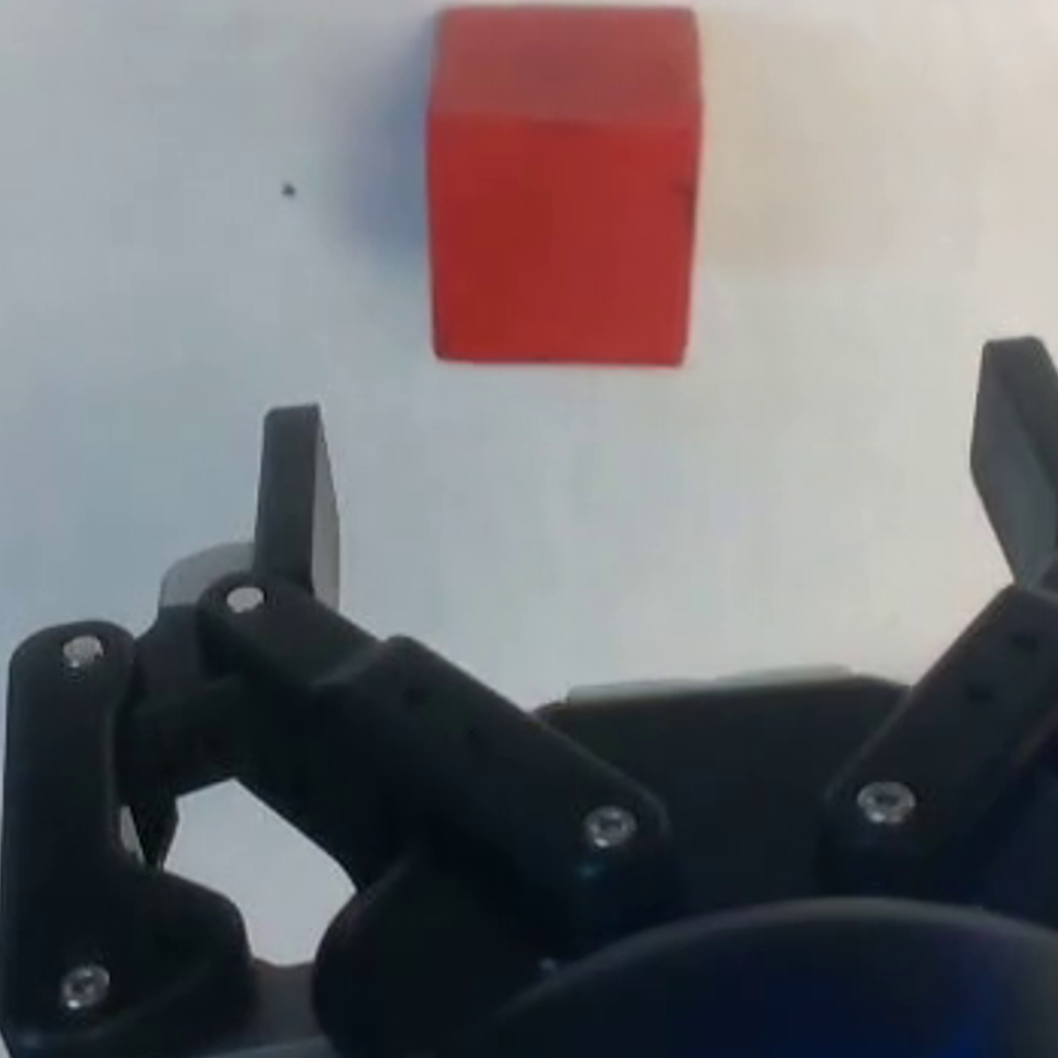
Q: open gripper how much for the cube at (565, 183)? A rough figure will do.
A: About 5 cm across.
